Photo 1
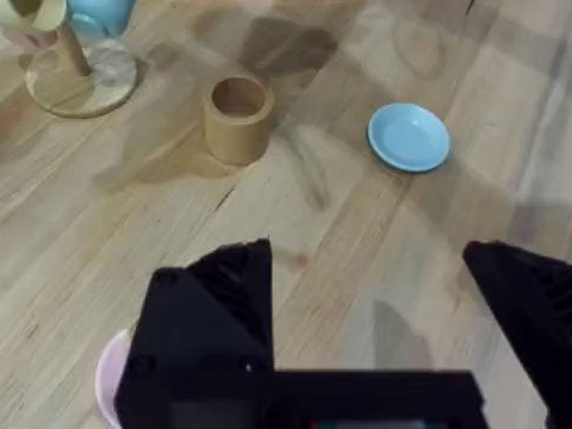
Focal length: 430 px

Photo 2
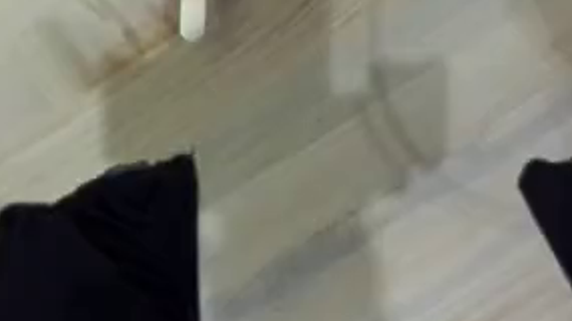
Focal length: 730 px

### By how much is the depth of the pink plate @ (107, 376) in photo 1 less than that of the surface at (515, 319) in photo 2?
0.164 meters.

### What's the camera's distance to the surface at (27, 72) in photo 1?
0.401 meters.

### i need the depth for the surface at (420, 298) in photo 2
0.443 meters.

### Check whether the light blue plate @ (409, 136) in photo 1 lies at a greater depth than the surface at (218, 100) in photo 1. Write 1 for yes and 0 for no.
1

